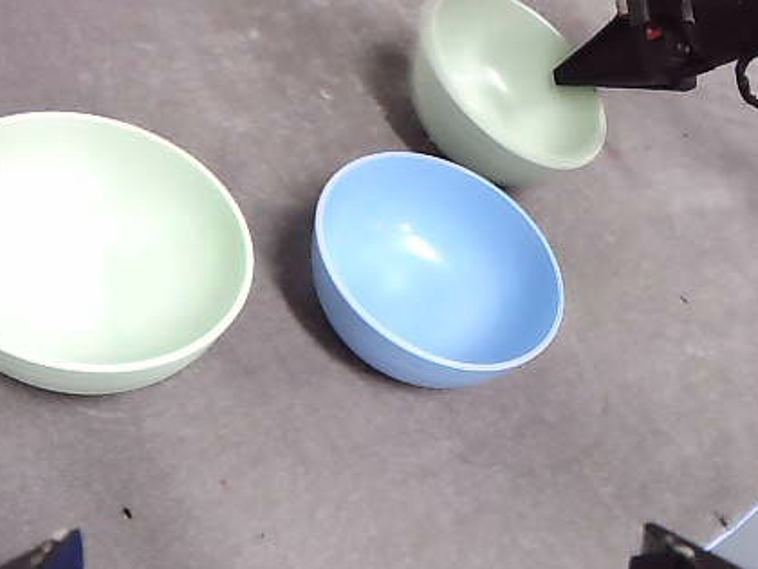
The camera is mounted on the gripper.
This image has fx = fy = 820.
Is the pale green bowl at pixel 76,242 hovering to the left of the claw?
Yes

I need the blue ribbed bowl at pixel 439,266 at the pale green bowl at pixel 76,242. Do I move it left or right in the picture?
Left

